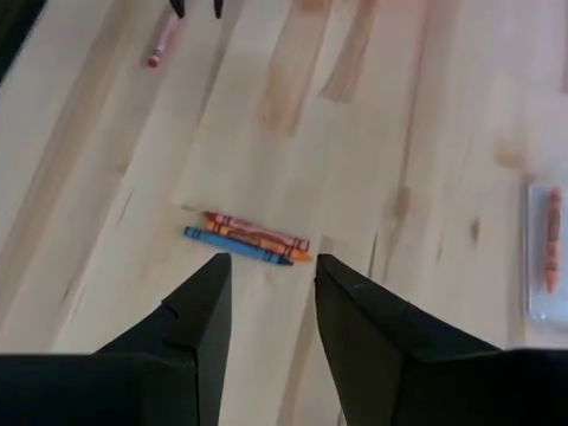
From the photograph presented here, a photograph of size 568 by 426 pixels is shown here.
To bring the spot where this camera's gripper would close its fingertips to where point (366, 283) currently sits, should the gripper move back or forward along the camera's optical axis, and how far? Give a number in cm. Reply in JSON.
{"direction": "back", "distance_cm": 2.1}

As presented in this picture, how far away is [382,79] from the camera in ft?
1.26

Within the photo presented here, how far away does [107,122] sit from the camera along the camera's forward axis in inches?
13.03

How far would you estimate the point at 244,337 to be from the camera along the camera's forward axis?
29.8cm

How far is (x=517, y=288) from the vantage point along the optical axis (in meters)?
0.34

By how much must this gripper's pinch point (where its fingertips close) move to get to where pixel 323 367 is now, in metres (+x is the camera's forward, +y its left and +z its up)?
(0.191, -0.031, -0.101)

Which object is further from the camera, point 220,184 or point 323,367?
point 220,184

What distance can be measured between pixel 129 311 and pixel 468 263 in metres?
0.28

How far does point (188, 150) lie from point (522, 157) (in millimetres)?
308

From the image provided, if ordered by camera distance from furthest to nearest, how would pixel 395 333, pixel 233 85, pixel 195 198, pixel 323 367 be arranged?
pixel 233 85, pixel 195 198, pixel 323 367, pixel 395 333

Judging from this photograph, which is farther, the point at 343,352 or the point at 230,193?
the point at 230,193

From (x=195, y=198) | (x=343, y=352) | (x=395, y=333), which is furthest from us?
(x=195, y=198)

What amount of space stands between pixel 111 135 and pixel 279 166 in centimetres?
15.2

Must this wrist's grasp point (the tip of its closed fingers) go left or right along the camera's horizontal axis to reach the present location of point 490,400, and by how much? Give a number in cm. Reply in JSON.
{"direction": "right", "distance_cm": 2.5}

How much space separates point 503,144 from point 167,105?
315 mm

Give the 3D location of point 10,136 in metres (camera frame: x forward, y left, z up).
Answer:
(0.314, 0.241, 0.067)

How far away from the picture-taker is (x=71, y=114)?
0.33 m

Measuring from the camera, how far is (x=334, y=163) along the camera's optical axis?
0.35 meters

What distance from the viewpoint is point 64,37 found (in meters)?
0.35

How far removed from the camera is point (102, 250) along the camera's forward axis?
30.0cm

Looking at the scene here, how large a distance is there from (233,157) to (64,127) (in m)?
0.15

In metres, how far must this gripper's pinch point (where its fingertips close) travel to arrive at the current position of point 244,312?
0.21

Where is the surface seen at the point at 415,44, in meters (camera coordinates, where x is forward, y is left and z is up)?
(0.401, -0.132, 0.170)

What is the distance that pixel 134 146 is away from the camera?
0.33 meters

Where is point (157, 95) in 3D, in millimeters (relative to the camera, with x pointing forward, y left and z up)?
(345, 117, 109)

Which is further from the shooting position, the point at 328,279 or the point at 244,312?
the point at 244,312

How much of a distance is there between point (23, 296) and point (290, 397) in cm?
22.1
